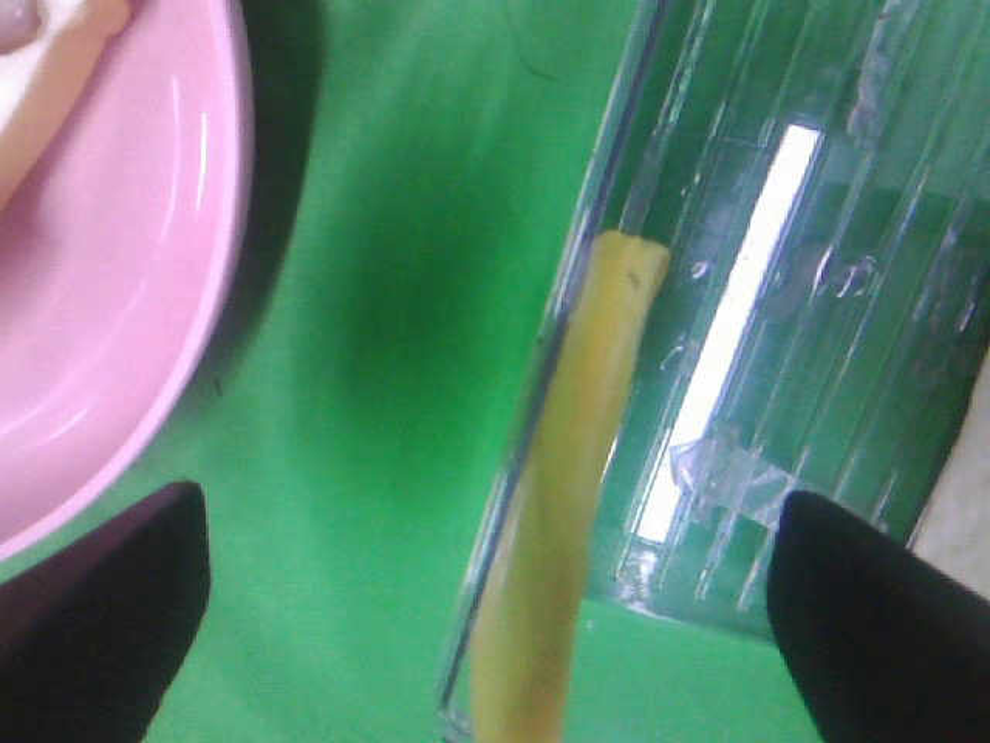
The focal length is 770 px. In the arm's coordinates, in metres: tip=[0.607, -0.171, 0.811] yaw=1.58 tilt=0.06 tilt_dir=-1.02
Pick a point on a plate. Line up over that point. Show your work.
Plate: pixel (121, 228)
Where the gripper would land: (496, 545)
Offset right in the image ≈ -0.084 m
Offset up in the image ≈ 0.033 m
Image right, in the arm's axes = (cos(yaw), sin(yaw)) = (cos(1.58), sin(1.58)) = (-0.009, 1.000)
Image up, in the arm's axes = (-sin(yaw), cos(yaw)) = (-1.000, -0.009)
Move = offset right × image right + offset up × image up = -0.084 × (-0.009, 1.000) + 0.033 × (-1.000, -0.009) = (-0.032, -0.084) m
Target = tip + move = (0.607, -0.171) + (-0.032, -0.084) = (0.575, -0.255) m
Distance to move = √((-0.032)² + (-0.084)²) = 0.090 m
Lined up before moving (within 0.02 m)? 0.090 ≥ 0.02, so no
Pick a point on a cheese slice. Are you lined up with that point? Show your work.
Cheese slice: pixel (47, 73)
Where the gripper would land: (496, 545)
Offset right in the image ≈ -0.085 m
Offset up in the image ≈ 0.065 m
Image right, in the arm's axes = (cos(yaw), sin(yaw)) = (cos(1.58), sin(1.58)) = (-0.009, 1.000)
Image up, in the arm's axes = (-sin(yaw), cos(yaw)) = (-1.000, -0.009)
Move = offset right × image right + offset up × image up = -0.085 × (-0.009, 1.000) + 0.065 × (-1.000, -0.009) = (-0.064, -0.086) m
Target = tip + move = (0.607, -0.171) + (-0.064, -0.086) = (0.543, -0.257) m
Distance to move = √((-0.064)² + (-0.086)²) = 0.107 m
Lined up (within 0.02 m)? 0.107 ≥ 0.02, so no
